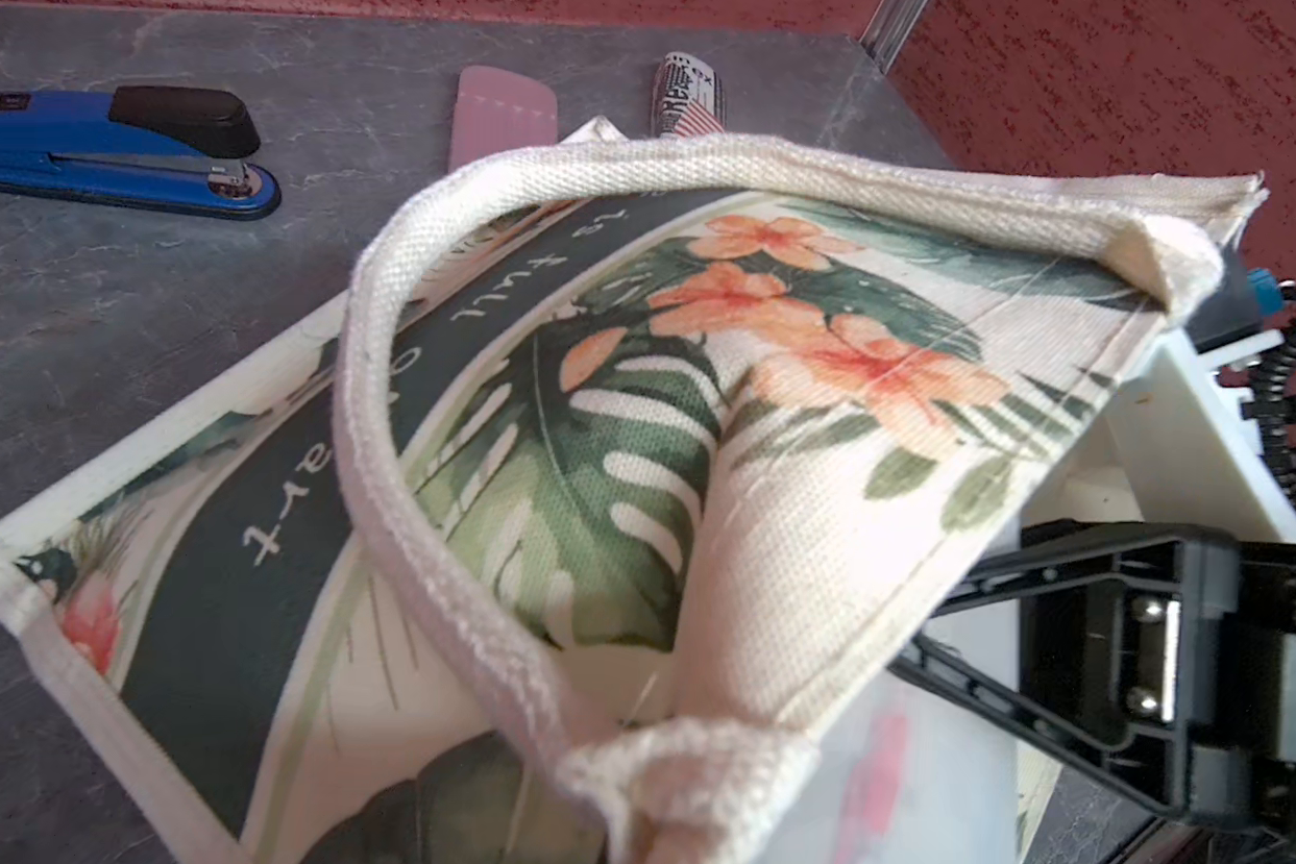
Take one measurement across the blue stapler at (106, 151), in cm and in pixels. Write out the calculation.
Physical span ≈ 5.8 cm
Opposite edges: (101, 202), (114, 91)
Span in the image = sqrt((114 - 101)^2 + (202 - 91)^2) = 112 px
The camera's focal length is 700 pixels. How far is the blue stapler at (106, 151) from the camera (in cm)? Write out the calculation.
Distance from the camera = focal length * physical span / span in the image = 700 * 5.8 / 112 = 36.2 cm
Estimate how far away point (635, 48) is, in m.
0.653
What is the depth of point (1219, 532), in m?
0.170
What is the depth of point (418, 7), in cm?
59.4
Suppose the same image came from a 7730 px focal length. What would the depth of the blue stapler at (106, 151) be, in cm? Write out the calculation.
Distance from the camera = focal length * physical span / span in the image = 7730 * 5.8 / 112 = 400.3 cm
